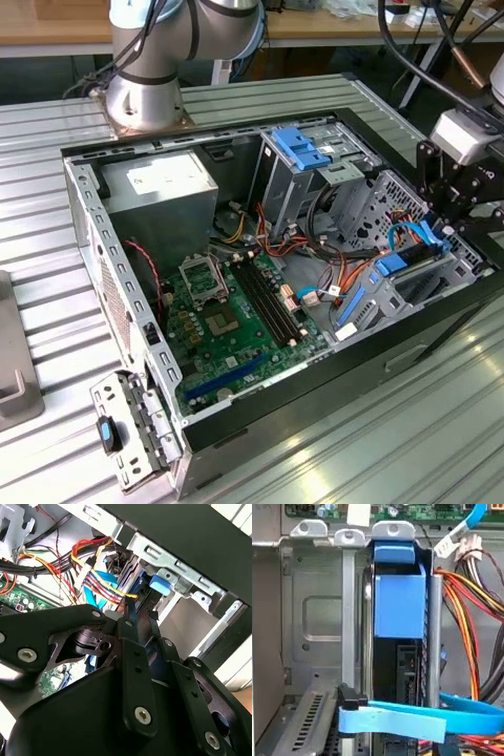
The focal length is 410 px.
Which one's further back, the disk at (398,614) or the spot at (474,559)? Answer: The spot at (474,559).
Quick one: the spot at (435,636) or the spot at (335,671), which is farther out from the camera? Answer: The spot at (335,671).
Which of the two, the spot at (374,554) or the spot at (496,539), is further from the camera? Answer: The spot at (496,539).
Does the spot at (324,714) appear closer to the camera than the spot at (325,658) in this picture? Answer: Yes.
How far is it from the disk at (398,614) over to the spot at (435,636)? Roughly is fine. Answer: Roughly 2 cm.
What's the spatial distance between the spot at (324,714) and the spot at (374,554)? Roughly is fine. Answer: Roughly 16 cm.
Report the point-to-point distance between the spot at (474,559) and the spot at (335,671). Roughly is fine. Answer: Roughly 14 cm.
